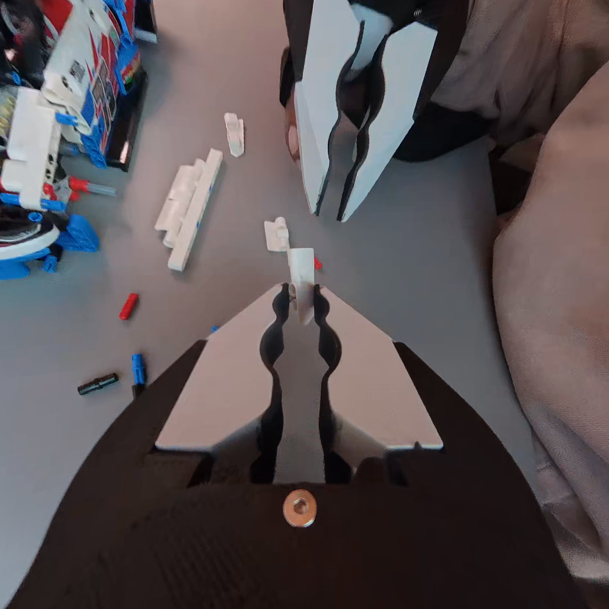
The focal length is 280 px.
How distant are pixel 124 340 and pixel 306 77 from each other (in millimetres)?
166

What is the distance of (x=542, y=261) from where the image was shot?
0.657 ft

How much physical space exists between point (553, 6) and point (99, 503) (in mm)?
435

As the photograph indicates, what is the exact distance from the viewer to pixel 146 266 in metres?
0.171

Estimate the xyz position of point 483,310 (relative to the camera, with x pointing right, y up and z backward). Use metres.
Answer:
(0.143, -0.006, -0.227)

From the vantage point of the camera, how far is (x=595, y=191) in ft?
0.612

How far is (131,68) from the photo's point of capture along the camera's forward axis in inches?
8.12

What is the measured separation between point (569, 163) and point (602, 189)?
1.33 inches

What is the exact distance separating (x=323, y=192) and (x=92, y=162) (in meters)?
0.151

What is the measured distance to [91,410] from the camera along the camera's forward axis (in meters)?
0.135

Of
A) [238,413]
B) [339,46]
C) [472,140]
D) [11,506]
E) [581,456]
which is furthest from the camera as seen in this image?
[472,140]

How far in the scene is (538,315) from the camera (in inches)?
7.57

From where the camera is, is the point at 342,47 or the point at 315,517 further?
the point at 342,47

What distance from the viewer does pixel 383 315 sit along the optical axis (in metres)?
0.201

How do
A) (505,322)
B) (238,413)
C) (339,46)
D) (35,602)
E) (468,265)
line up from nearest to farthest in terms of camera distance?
(35,602)
(238,413)
(339,46)
(505,322)
(468,265)

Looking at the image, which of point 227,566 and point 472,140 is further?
point 472,140

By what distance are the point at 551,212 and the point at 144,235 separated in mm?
277

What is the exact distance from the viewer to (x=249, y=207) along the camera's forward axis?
0.209m

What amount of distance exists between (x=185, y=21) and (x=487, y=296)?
14.51 inches

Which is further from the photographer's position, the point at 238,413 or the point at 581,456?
the point at 581,456

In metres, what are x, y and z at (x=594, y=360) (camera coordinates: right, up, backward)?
(0.168, -0.033, -0.164)

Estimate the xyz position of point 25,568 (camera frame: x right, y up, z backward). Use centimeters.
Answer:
(-11.2, -10.6, -10.8)

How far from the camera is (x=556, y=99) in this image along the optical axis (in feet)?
0.943
